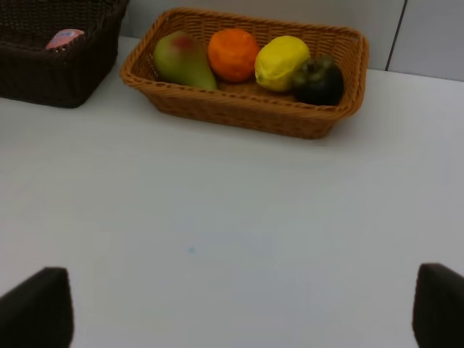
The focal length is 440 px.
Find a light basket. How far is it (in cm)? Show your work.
Position in the image: (246, 116)
Edge pixels: (127, 59), (364, 87)
Span in the image = √((364 − 127)² + (87 − 59)²) = 239 px
True span ≈ 29.6 cm
Depth = focal length × true span ÷ span in the image = 440 × 29.6 ÷ 239 = 54.5 cm
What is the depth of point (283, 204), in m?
0.48
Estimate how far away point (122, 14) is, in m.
0.62
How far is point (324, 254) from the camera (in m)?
0.44
